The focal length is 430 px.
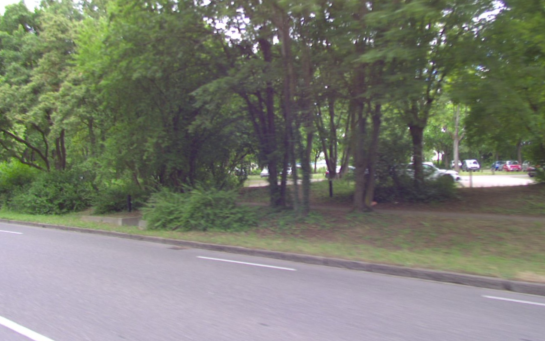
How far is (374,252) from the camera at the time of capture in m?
9.39

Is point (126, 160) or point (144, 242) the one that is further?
point (126, 160)

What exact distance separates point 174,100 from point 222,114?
423 cm

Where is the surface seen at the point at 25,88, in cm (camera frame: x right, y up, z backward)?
(-1308, 422, -2243)

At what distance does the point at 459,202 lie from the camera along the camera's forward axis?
1741 centimetres

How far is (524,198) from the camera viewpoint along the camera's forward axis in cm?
1652

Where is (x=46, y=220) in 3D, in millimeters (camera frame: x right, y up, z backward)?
(-10955, -2370, -20420)

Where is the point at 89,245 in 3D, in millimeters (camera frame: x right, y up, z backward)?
(-5438, -2157, -12595)

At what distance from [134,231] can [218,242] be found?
4.33m

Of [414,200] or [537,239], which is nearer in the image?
[537,239]

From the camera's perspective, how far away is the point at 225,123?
19825 mm

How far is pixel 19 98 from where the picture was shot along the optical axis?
20.5 meters

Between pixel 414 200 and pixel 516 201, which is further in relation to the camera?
pixel 414 200

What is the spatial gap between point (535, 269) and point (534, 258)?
4.69 ft

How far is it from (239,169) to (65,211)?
377 inches

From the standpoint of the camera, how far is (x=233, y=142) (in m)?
17.6

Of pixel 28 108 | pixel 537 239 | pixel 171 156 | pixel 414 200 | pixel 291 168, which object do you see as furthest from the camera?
pixel 28 108

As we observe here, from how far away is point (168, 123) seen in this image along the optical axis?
1764cm

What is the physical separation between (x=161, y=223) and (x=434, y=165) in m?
12.1

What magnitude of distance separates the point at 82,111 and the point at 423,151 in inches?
549

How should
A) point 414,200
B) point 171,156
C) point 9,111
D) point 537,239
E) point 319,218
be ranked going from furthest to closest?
point 9,111, point 414,200, point 171,156, point 319,218, point 537,239

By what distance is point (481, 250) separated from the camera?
9.28 metres

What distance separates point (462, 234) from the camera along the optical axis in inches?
410
